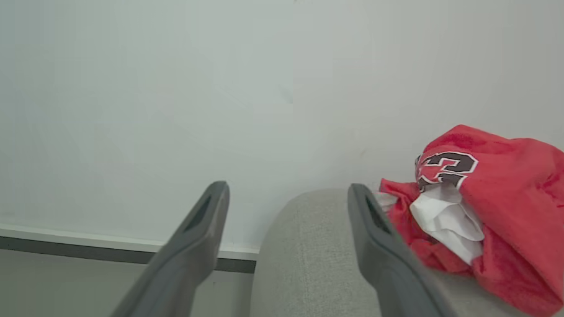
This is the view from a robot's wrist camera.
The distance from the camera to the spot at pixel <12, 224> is 0.65 m.
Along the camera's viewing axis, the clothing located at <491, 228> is 0.25 m out.
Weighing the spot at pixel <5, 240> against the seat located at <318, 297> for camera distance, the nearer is the seat located at <318, 297>.
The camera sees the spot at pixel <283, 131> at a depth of 0.58 m.
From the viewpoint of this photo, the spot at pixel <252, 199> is 0.64 m away.
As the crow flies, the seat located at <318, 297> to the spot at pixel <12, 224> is 0.72 m.
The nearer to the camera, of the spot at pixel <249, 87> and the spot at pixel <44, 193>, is the spot at pixel <249, 87>.
